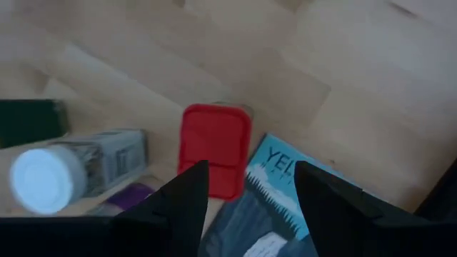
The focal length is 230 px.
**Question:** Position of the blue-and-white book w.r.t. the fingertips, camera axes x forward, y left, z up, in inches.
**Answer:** (4.8, -1.8, -1.5)

